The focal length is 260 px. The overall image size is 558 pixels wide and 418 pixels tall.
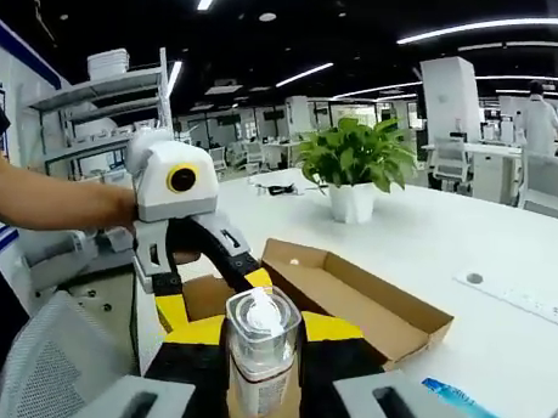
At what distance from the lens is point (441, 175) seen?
9.303ft

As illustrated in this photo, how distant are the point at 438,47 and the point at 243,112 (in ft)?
16.093

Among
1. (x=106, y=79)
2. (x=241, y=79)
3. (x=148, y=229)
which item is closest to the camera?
(x=148, y=229)

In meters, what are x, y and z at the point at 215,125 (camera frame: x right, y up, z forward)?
(-1.594, 2.125, 6.163)

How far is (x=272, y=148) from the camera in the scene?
6.128 meters

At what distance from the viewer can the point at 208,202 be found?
0.232 meters

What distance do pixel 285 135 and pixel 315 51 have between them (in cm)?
245.3

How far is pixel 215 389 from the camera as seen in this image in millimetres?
61

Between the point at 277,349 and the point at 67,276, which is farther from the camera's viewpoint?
the point at 67,276

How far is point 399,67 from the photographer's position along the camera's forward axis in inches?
199.07

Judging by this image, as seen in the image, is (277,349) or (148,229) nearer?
(277,349)

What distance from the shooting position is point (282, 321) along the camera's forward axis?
0.322 ft

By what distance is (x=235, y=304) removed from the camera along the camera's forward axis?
0.106 m

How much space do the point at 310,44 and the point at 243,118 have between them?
2.817 m

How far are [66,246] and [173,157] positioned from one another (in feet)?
6.811

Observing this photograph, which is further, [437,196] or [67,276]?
[67,276]

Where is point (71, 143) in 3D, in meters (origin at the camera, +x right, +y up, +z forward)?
(-2.895, 0.910, 2.639)

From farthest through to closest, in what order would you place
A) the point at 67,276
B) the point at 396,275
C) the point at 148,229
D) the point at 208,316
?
1. the point at 67,276
2. the point at 396,275
3. the point at 208,316
4. the point at 148,229

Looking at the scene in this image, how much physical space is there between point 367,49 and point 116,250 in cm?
527.1

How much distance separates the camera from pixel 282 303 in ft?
0.352

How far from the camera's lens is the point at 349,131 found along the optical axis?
0.700 metres

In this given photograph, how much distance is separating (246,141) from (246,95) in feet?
3.998

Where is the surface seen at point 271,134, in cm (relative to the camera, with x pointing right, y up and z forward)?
(-17.4, 190.4, 635.2)
